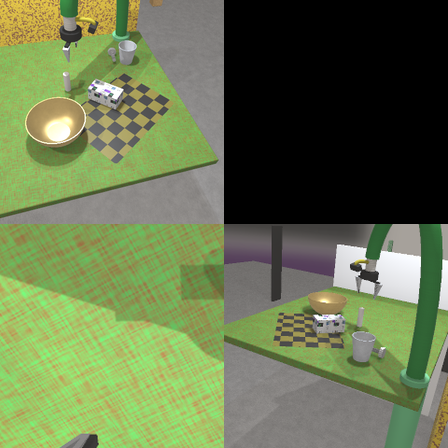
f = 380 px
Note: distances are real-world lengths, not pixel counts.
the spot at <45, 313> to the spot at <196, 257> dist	4.6 in.
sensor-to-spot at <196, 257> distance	10.0 in.
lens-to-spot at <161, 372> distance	11.4 in.
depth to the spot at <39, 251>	11.1 in.
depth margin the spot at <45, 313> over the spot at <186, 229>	1.9 in.
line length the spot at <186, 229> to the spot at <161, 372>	4.2 in.
